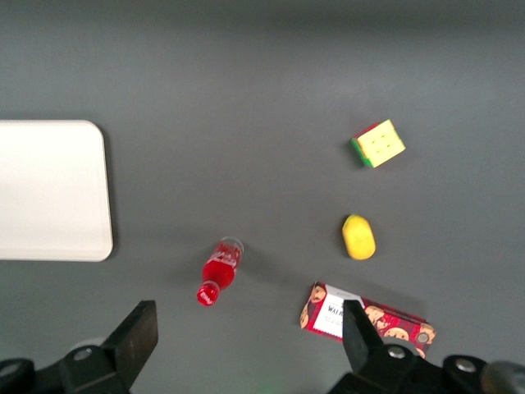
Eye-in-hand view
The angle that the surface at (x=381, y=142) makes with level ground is 3 deg.
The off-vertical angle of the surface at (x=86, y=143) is 90 deg.
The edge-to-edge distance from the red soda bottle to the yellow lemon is 18 cm.
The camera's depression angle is 80 deg.
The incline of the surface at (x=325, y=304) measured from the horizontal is 2 deg.
